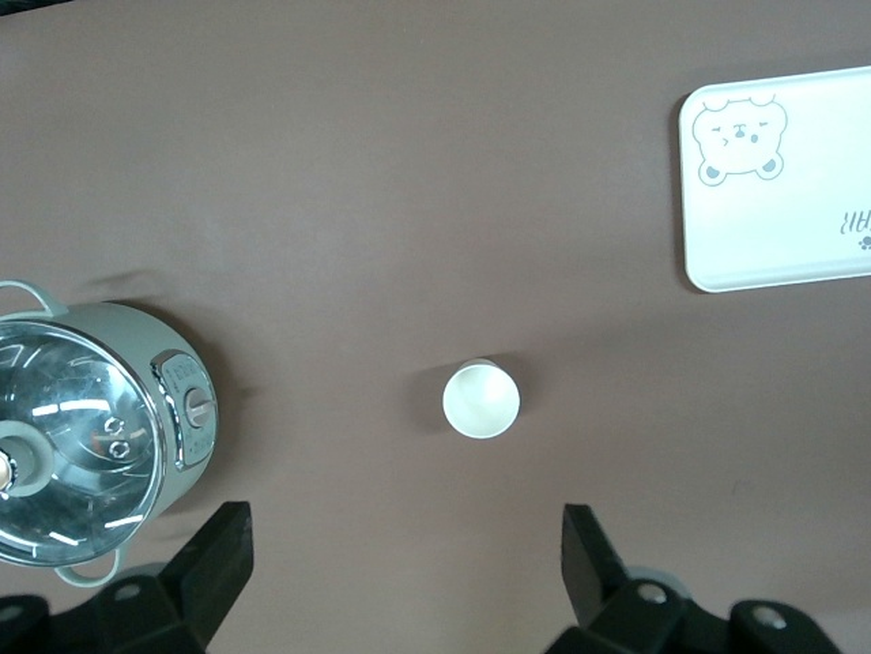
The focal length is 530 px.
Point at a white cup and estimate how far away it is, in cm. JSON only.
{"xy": [482, 395], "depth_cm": 56.4}
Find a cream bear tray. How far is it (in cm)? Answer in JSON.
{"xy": [776, 150], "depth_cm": 57.4}
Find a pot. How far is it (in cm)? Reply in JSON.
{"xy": [110, 409], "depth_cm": 57.7}
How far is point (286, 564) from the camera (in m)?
0.652
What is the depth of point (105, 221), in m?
0.594
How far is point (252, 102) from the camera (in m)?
0.574
